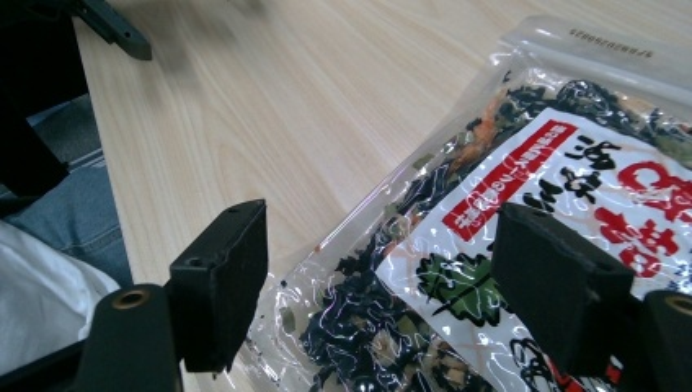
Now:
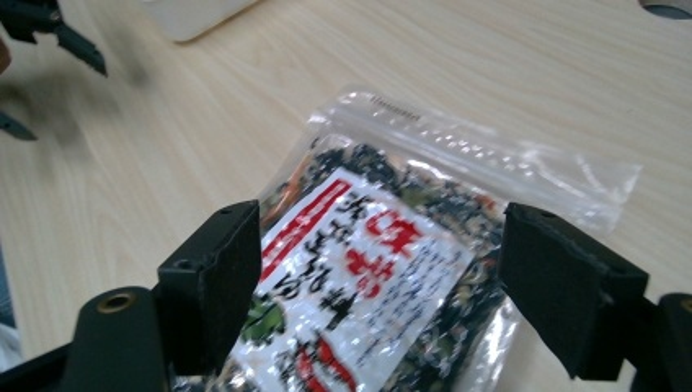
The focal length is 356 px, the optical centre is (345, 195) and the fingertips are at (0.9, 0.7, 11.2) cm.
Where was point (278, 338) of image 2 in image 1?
[507, 319]
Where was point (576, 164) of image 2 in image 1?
out of view
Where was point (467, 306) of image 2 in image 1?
out of view
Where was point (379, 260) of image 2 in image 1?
[649, 226]
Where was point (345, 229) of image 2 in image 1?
[585, 180]
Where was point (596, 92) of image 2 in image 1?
out of view
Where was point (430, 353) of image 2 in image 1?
out of view
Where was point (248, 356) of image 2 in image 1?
[465, 339]
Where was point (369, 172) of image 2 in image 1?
[598, 114]
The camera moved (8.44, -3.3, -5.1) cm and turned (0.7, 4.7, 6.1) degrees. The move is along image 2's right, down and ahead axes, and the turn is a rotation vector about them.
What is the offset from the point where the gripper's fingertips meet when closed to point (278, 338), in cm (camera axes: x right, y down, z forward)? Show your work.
Same point in image 1: (507, 319)
Lens distortion: small
Without the rotation = (507, 319) rotated by (-0.7, -4.7, -6.1) degrees = (485, 304)
Parallax in x = 485 − 278 = 207 px
Pixels from centre = 485 − 345 = 140 px
Depth = (focal length × move right − pixels from centre × move ahead) ÷ parallax = (356 × 8.44 − 140 × (-5.1)) ÷ 207 = (3004.64 − (-714)) ÷ 207 = 3718.64 ÷ 207 = 18.0 cm
Right of the camera = (x − centre x) × depth ÷ focal length = (278 − 345) × 18.0 ÷ 356 = -3.4 cm
Down from the camera = (y − centre y) × depth ÷ focal length = (338 − 195) × 18.0 ÷ 356 = 7.2 cm
Offset = (right, down, depth) − fingertips = (-3.4, 7.2, 18.0) − (0.9, 0.7, 11.2) = (-4.3, 6.5, 6.8) cm
Between the fingers? no
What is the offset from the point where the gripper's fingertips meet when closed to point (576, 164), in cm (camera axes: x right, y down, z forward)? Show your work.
Same point in image 1: out of view, so can't triangulate
Estimated depth ≈ 21.7 cm
Right of the camera = (x − centre x) × depth ÷ focal length = (576 − 345) × 21.7 ÷ 356 = 14.1 cm
Down from the camera = (y − centre y) × depth ÷ focal length = (164 − 195) × 21.7 ÷ 356 = -1.9 cm
Offset = (right, down, depth) − fingertips = (14.1, -1.9, 21.7) − (0.9, 0.7, 11.2) = (13.2, -2.6, 10.5) cm
Between the fingers? no
